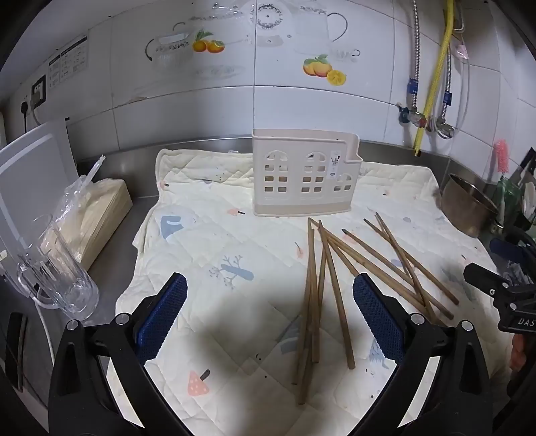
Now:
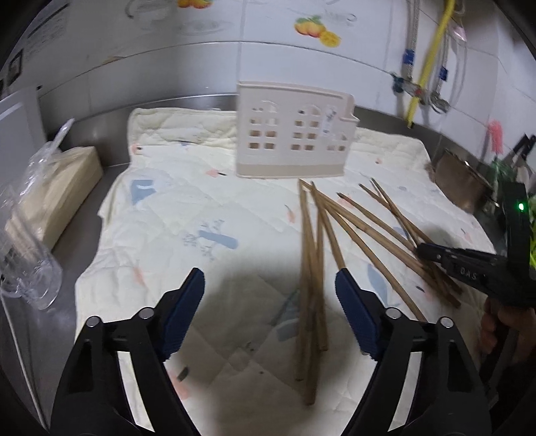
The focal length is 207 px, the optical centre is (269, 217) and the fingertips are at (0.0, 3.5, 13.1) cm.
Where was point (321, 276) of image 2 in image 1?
[320, 304]
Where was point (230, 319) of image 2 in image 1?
[244, 335]
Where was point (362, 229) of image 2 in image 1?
[361, 263]
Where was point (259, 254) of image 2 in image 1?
[270, 285]
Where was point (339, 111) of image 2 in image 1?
[343, 155]
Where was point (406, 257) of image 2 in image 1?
[400, 288]
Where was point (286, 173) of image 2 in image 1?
[298, 212]
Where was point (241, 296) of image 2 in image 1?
[253, 318]
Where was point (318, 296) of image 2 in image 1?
[314, 321]
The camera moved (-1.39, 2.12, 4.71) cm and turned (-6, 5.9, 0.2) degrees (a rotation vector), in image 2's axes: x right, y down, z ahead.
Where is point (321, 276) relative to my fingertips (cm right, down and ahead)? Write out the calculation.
Same point in image 1: (320, 304)
Lens distortion: too large to triangulate
Estimated depth ~ 19.2 cm
Right of the camera ~ 5.1 cm
Down from the camera ~ 5.7 cm
From the fingertips = (right, down, depth) - fingertips = (5.1, 5.7, 19.2) - (0.0, 3.5, 13.1) = (5.1, 2.2, 6.1) cm
Is that point where the fingertips would close? no
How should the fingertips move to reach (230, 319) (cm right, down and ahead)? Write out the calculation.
Same point in image 1: (244, 335)
Lens distortion: too large to triangulate
Estimated depth ~ 15.2 cm
Right of the camera ~ -3.2 cm
Down from the camera ~ 8.3 cm
From the fingertips = (right, down, depth) - fingertips = (-3.2, 8.3, 15.2) - (0.0, 3.5, 13.1) = (-3.2, 4.8, 2.1) cm
Is that point where the fingertips would close? no
